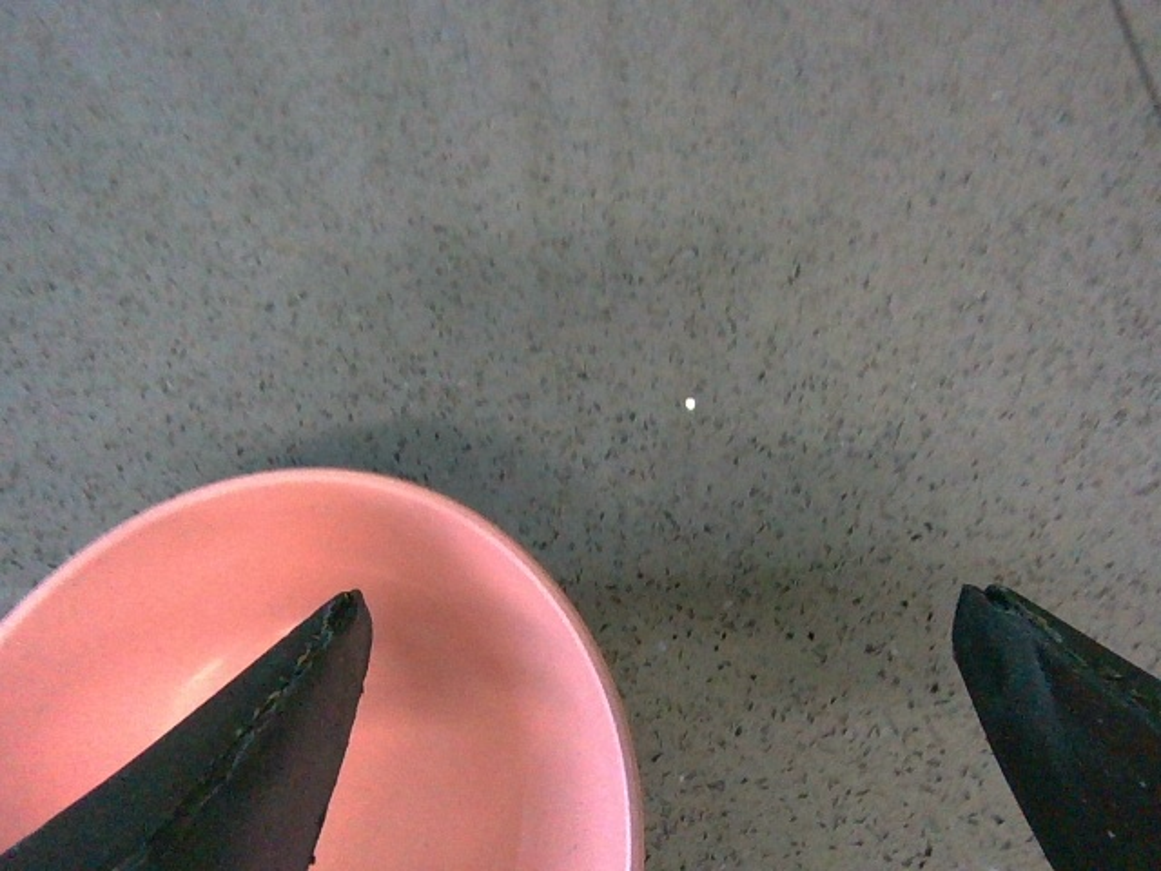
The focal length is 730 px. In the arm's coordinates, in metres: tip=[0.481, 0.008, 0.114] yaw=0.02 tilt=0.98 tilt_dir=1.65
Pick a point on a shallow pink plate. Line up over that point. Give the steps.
Shallow pink plate: at (490, 757)
Spot straight below the gripper: (638, 690)
Offset right in the picture ≈ -0.036 m
Offset up in the picture ≈ -0.016 m
Picture right, in the arm's axes = (cos(yaw), sin(yaw)) = (cos(0.02), sin(0.02)) = (1.000, 0.020)
Picture up, in the arm's axes = (-sin(yaw), cos(yaw)) = (-0.020, 1.000)
Move = offset right × picture right + offset up × picture up = -0.036 × (1.000, 0.020) + (-0.016) × (-0.020, 1.000) = (-0.036, -0.017) m
Goal = tip + move = (0.481, 0.008) + (-0.036, -0.017) = (0.445, -0.009) m
Length of the move = √((-0.036)² + (-0.017)²) = 0.040 m
Lined up before moving (within 0.02 m)? 0.040 ≥ 0.02, so no
